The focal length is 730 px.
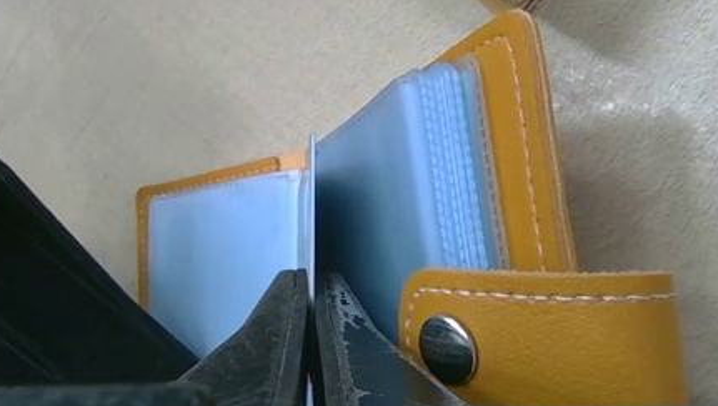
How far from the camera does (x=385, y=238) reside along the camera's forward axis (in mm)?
128

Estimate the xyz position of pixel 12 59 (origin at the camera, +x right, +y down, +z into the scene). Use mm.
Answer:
(-161, -67, 324)

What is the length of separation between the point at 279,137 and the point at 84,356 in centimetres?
7.5

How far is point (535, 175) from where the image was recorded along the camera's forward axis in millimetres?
107

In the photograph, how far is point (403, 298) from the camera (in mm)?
111

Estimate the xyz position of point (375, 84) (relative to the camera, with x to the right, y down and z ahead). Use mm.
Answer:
(4, -30, 178)

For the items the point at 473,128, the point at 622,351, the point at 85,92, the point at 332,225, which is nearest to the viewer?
the point at 622,351

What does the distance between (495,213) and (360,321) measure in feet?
0.086

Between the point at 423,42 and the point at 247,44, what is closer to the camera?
the point at 423,42

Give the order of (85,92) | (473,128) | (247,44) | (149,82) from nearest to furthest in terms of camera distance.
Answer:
(473,128)
(247,44)
(149,82)
(85,92)

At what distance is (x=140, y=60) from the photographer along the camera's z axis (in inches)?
9.87

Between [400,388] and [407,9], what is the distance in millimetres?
113

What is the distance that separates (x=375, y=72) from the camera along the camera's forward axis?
0.179 meters

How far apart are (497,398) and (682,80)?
70 millimetres

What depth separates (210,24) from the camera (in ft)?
0.744

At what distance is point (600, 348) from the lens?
3.64 inches

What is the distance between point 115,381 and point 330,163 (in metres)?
0.079

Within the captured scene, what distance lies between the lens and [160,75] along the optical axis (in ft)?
0.790

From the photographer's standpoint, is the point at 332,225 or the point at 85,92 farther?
the point at 85,92

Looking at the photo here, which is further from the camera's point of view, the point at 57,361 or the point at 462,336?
the point at 57,361

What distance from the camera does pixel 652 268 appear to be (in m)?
0.131

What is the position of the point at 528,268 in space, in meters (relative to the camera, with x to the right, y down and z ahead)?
(0.024, 0.009, 0.107)
